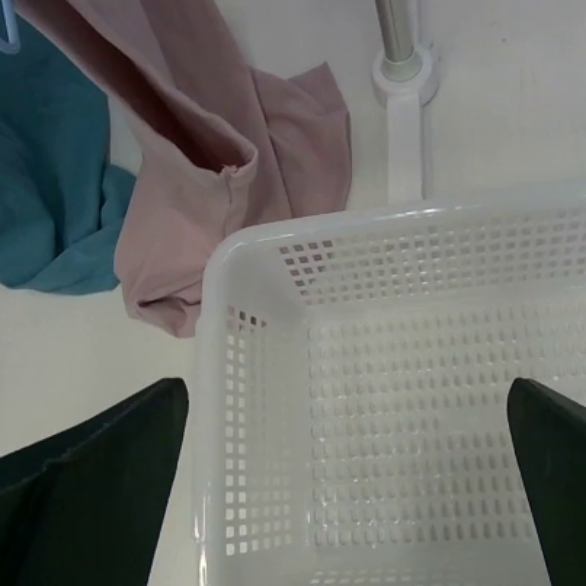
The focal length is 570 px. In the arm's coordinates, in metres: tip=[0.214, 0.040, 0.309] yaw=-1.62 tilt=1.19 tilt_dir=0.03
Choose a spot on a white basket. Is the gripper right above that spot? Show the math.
White basket: at (367, 340)
Going straight down, the gripper lands at: (427, 465)
Offset right in the picture ≈ -0.044 m
Offset up in the picture ≈ 0.099 m
Picture right, in the arm's axes = (cos(yaw), sin(yaw)) = (cos(-1.62), sin(-1.62)) = (-0.049, -0.999)
Picture up, in the arm's axes = (-sin(yaw), cos(yaw)) = (0.999, -0.049)
Move = offset right * picture right + offset up * picture up = -0.044 * (-0.049, -0.999) + 0.099 * (0.999, -0.049) = (0.101, 0.039) m
New position = tip + move = (0.214, 0.040) + (0.101, 0.039) = (0.315, 0.079) m
Length of the move = sqrt(0.101^2 + 0.039^2) = 0.108 m
Lined up (within 0.02 m)? 0.108 >= 0.02, so no
